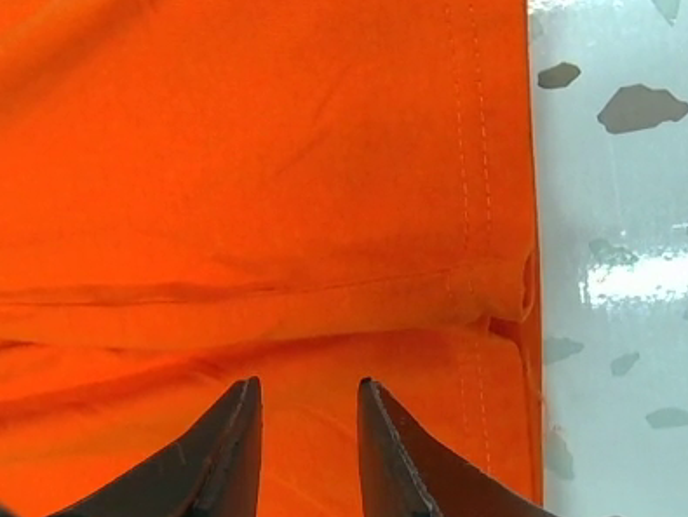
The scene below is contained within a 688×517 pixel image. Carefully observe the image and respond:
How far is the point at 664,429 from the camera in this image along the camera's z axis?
199 millimetres

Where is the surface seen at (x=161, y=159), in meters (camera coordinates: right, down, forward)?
(-0.056, -0.030, 0.209)

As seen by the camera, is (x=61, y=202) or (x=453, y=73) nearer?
(x=453, y=73)

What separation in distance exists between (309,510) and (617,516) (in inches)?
3.89

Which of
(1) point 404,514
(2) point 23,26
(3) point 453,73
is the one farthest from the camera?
(2) point 23,26

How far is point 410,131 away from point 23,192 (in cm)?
12.8

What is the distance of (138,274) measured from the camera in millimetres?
220

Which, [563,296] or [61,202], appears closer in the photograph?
[563,296]

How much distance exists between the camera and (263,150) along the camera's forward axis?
201 mm

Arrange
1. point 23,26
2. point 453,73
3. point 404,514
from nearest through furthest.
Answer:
point 404,514, point 453,73, point 23,26

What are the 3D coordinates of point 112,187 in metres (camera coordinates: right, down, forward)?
(-0.073, -0.022, 0.215)

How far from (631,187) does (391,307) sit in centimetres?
7.1

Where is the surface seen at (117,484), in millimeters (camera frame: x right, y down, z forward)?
(-29, 29, 85)

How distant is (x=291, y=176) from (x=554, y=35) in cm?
7.9

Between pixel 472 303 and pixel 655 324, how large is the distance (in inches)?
2.07

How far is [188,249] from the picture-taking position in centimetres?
21.5

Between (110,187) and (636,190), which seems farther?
(110,187)

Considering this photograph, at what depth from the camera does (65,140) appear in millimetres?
214

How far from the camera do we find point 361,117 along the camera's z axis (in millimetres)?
191

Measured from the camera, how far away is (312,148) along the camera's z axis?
0.648 ft

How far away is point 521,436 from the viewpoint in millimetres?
202

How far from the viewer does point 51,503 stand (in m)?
0.25

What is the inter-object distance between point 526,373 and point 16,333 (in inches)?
6.79
